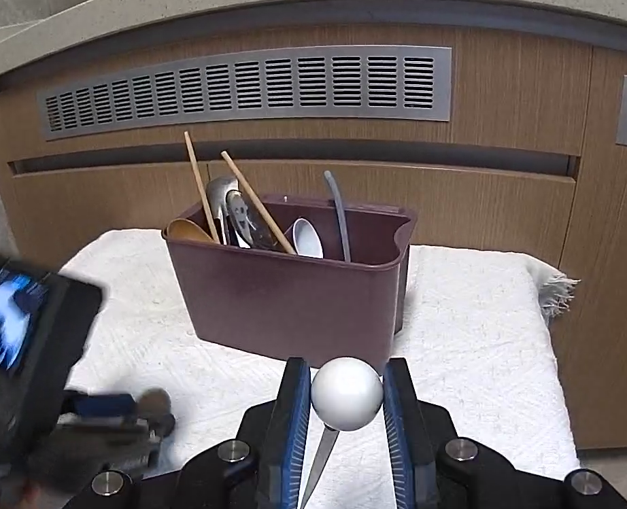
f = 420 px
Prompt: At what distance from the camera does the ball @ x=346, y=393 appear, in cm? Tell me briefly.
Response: Its depth is about 10.6 centimetres.

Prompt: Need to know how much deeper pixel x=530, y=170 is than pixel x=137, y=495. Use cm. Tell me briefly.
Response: Just about 34.6 centimetres.

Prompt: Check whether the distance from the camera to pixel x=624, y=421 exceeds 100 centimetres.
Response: no

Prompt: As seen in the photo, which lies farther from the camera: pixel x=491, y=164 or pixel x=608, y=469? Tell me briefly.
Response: I think pixel x=608, y=469.

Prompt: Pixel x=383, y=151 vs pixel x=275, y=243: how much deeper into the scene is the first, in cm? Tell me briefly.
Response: Pixel x=383, y=151 is 13.3 centimetres farther back.

